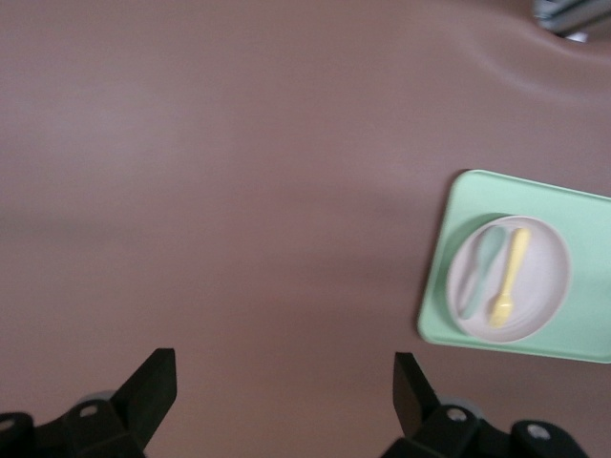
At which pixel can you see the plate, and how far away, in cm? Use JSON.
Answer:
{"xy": [546, 271], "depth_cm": 56.7}

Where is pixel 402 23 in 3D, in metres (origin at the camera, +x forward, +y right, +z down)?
(0.486, 0.124, -0.278)

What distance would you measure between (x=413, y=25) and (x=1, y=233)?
0.595 meters

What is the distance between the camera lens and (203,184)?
0.485m

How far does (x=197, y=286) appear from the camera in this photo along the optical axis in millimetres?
506

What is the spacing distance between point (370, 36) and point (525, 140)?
0.890 ft

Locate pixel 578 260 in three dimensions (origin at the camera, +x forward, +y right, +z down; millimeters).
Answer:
(578, 425, 42)

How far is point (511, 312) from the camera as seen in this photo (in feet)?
1.864

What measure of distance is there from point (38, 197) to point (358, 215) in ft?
1.357

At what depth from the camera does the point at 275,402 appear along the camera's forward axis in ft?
1.807

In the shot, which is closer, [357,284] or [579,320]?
[357,284]

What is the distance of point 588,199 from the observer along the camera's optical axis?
22.18 inches

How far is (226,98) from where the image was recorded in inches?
18.55

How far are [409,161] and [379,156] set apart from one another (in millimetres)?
44

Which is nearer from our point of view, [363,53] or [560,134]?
[363,53]

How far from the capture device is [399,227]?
53.2cm

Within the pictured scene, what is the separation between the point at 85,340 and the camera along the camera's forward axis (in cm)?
49.7
